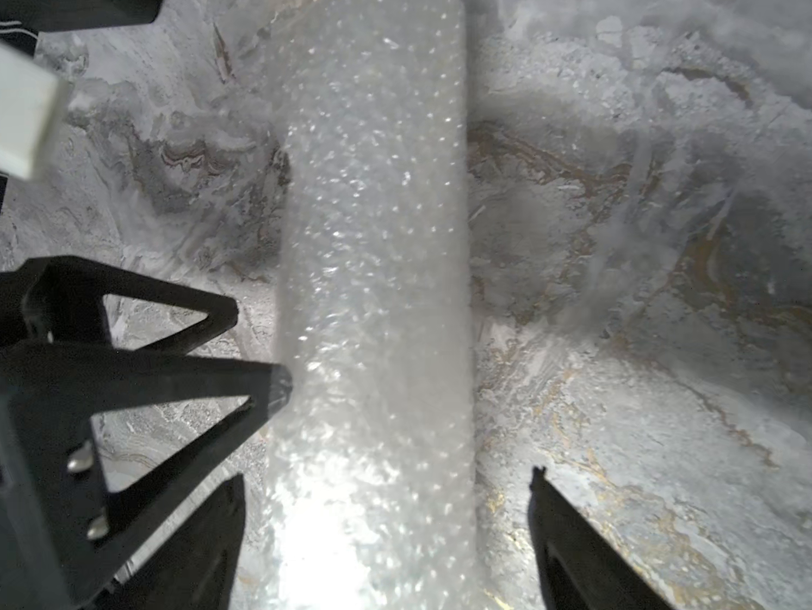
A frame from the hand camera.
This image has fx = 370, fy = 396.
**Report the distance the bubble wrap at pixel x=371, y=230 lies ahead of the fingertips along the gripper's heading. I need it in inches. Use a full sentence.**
The forward distance from the fingertips along the approach axis to the bubble wrap at pixel x=371, y=230 is 3.5 inches.

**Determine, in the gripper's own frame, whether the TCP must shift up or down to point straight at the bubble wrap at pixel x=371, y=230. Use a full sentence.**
To aim directly at the bubble wrap at pixel x=371, y=230, the end effector must shift, in its own frame, up.

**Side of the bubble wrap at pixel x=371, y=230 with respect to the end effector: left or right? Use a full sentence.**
To bring the tool in line with the bubble wrap at pixel x=371, y=230, nudge it left.

